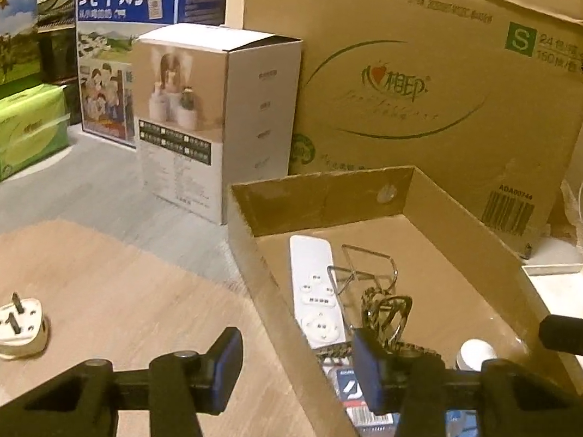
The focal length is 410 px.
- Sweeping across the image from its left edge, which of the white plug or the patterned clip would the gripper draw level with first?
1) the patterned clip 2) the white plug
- 2
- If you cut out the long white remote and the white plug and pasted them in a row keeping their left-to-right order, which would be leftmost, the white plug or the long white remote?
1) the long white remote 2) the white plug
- 2
